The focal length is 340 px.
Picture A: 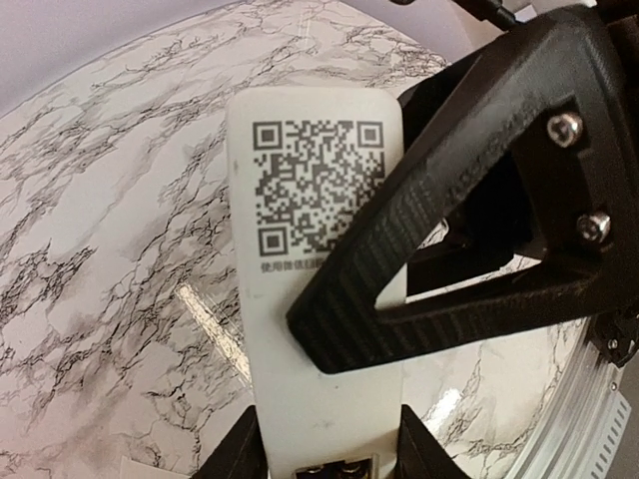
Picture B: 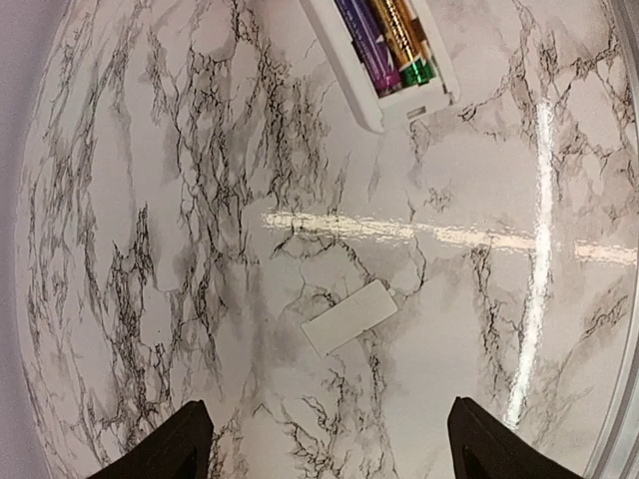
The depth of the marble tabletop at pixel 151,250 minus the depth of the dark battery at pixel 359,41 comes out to 0.18 meters.
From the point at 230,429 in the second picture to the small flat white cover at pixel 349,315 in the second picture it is 0.15 meters.
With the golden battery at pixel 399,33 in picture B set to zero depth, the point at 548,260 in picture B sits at 0.09 meters.
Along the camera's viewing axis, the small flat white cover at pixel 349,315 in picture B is 0.21 meters out.
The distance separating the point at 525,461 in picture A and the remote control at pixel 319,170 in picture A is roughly 0.30 meters.
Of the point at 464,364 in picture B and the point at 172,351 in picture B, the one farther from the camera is the point at 172,351 in picture B.
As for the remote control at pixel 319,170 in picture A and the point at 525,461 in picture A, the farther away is the point at 525,461 in picture A.
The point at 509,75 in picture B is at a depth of 0.18 meters.
